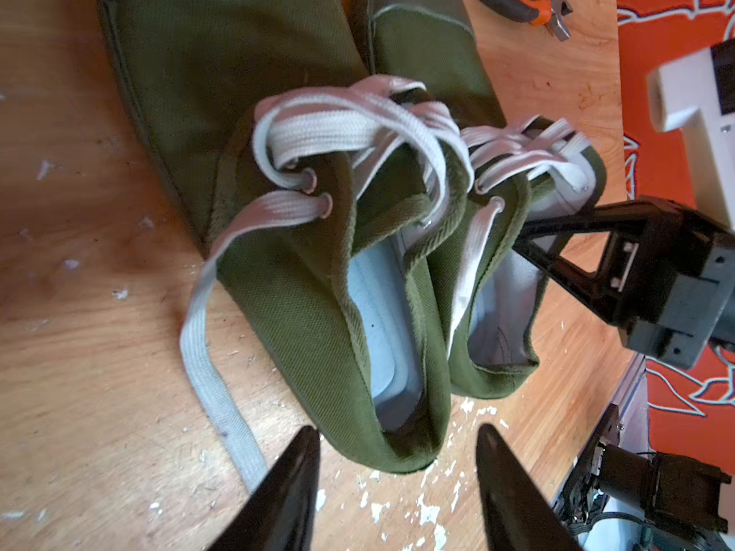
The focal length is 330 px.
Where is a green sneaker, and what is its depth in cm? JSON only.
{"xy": [318, 210], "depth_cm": 10.9}
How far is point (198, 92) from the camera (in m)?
0.115
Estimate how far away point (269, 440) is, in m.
0.169
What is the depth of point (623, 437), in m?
0.585
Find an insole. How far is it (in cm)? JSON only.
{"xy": [396, 331], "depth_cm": 18.6}
